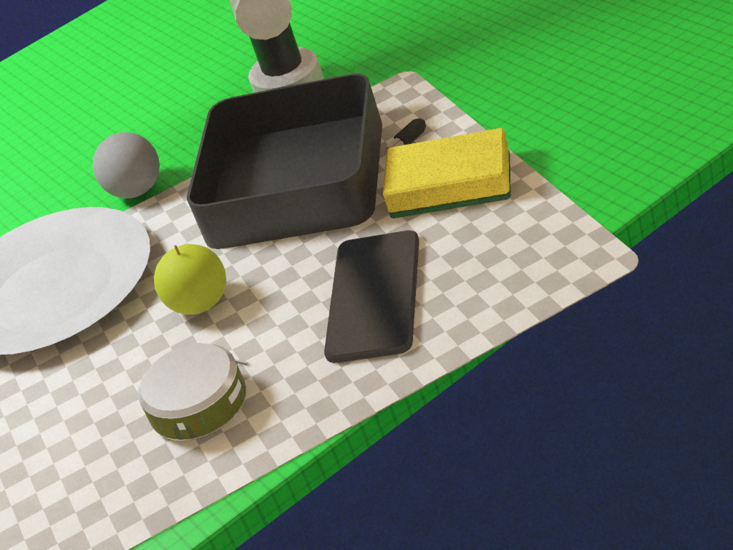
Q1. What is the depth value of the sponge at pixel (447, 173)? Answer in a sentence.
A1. It's 1.29 metres away.

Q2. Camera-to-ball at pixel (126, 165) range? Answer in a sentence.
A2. I'd estimate 1.41 metres.

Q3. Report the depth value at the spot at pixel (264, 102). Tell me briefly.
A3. 1.45 metres or so.

